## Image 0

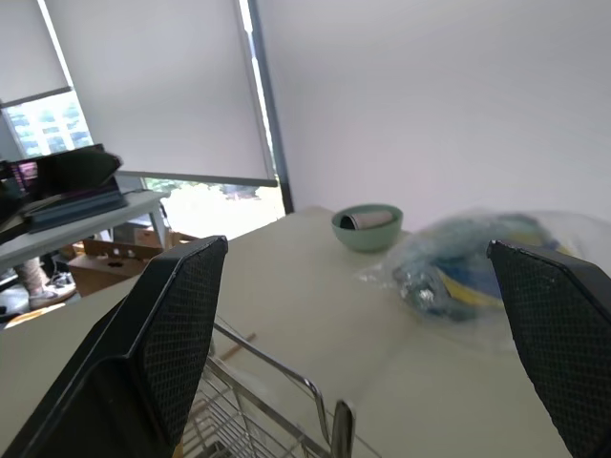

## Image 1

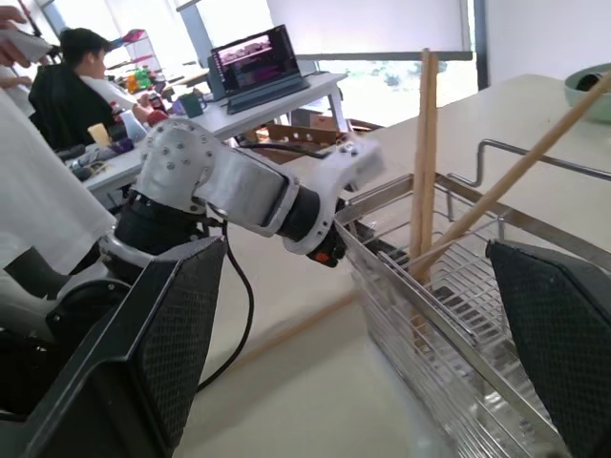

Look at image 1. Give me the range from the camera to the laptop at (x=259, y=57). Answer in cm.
The depth is 131.6 centimetres.

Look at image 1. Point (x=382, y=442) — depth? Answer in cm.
Point (x=382, y=442) sits about 26.5 centimetres away.

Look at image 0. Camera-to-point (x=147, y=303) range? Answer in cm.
Estimated at 6.6 centimetres.

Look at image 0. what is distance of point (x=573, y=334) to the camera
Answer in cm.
7.1 centimetres from the camera.

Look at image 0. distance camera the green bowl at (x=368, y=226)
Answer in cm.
Looks like 70.7 centimetres.

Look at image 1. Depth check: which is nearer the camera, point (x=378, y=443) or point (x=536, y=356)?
Point (x=536, y=356) is nearer.

